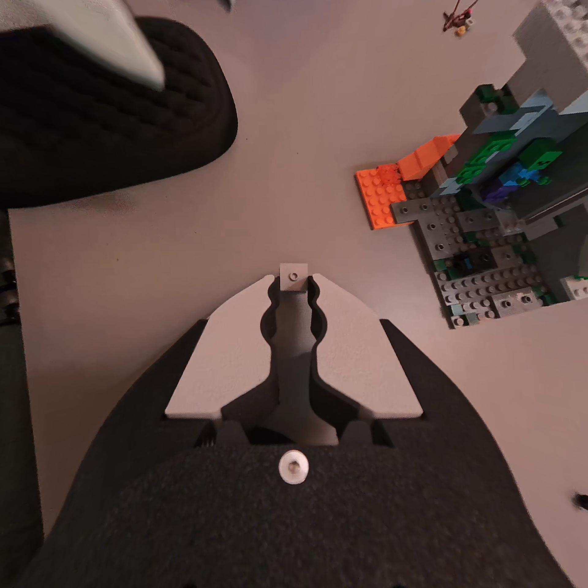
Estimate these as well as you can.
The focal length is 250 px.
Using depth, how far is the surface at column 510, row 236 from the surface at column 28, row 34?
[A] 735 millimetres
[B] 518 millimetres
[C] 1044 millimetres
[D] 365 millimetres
[D]
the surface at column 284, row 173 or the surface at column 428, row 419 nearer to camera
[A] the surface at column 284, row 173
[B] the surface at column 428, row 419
[B]
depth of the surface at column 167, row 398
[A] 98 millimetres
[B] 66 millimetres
[B]
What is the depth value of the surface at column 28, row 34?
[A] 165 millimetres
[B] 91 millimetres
[A]
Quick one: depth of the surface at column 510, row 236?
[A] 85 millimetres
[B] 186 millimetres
[B]
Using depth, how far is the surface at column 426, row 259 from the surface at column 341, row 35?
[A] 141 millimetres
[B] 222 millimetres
[B]
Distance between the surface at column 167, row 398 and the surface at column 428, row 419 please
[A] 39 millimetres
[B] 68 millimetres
[B]
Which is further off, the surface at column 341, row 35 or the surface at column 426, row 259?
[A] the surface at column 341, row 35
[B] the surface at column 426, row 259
[A]
